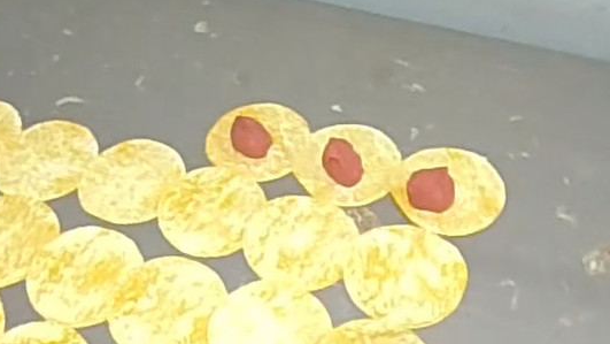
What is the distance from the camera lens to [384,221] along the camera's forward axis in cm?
61.3

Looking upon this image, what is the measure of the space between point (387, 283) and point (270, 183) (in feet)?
0.41

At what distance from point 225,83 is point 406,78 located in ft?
0.51

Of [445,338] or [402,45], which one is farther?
[402,45]

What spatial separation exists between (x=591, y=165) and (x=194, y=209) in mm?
312

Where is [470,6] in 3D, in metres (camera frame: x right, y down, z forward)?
(0.155, -0.155, 0.762)

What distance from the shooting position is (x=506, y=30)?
0.77 metres

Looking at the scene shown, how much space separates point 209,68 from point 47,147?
0.16 m

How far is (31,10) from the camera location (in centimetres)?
76.8

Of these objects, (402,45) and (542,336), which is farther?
(402,45)

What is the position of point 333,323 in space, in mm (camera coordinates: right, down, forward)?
(19, 104, 559)

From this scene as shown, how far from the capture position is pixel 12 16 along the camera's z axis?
0.77 m

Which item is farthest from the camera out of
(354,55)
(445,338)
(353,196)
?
(354,55)

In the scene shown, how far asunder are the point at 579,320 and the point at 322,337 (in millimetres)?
174

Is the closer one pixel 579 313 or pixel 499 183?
pixel 579 313

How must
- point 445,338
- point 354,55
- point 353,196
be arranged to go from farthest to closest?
point 354,55, point 353,196, point 445,338

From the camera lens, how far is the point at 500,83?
2.297 feet

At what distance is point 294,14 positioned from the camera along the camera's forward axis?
0.77 m

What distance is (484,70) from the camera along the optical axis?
709mm

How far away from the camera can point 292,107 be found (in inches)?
26.92

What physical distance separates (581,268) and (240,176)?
10.24 inches

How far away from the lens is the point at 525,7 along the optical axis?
2.455 feet

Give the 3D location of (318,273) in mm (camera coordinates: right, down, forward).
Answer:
(10, 72, 585)
